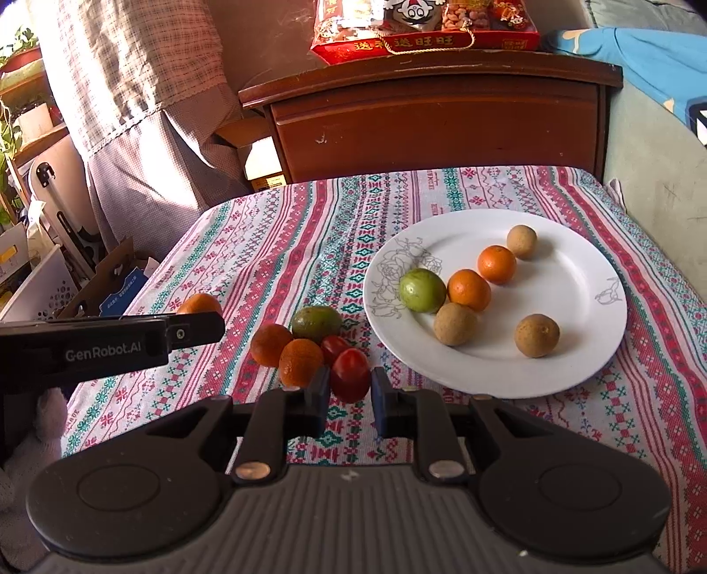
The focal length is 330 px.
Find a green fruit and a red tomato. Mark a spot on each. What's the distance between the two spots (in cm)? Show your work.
Green fruit: at (421, 291), depth ≈ 21.2 cm
Red tomato: at (351, 375), depth ≈ 13.4 cm
Difference in the image plane ≈ 5.9 cm
Depth difference = 21.2 - 13.4 = 7.8 cm
Total distance = √(difference in the image plane² + depth difference²) = √(5.9² + 7.8²) = 9.8 cm
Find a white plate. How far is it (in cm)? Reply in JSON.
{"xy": [574, 282], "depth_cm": 21.4}
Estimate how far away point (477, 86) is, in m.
0.30
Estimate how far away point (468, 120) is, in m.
0.34
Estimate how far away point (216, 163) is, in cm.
54.9
